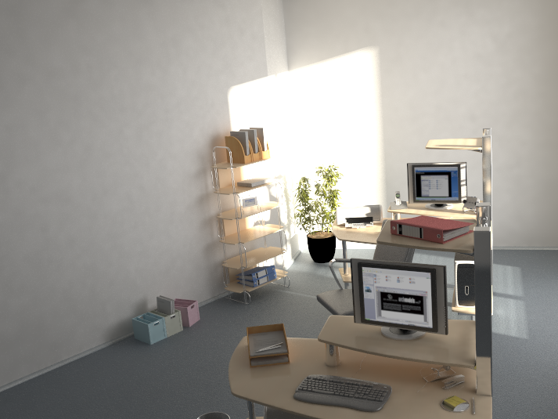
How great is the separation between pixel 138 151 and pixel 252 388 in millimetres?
3149

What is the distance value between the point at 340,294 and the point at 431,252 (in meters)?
2.84

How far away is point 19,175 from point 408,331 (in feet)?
10.9

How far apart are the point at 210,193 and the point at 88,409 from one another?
256cm

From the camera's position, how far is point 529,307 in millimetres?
6220

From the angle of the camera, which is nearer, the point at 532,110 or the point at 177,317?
the point at 177,317

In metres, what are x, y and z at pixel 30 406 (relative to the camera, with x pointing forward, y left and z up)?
(5.17, 1.88, -1.49)

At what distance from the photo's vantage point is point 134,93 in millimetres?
6112

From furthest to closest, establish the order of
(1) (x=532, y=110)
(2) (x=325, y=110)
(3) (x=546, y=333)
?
(2) (x=325, y=110)
(1) (x=532, y=110)
(3) (x=546, y=333)

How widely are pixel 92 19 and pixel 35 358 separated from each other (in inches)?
112

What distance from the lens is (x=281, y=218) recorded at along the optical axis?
303 inches

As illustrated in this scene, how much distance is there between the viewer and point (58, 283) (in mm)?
5749

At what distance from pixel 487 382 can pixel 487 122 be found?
4.71 meters

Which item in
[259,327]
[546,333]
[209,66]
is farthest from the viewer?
[209,66]

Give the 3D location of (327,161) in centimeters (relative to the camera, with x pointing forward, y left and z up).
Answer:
(818, -57, 56)

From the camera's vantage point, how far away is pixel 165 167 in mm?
6445

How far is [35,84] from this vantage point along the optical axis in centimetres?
543

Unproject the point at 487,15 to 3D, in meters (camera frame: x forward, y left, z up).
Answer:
(7.30, -2.17, 2.01)

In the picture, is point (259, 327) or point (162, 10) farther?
point (162, 10)

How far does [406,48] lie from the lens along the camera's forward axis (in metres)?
7.62

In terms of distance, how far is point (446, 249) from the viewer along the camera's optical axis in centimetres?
329

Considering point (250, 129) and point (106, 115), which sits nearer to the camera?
point (106, 115)

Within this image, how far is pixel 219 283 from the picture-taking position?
709 centimetres
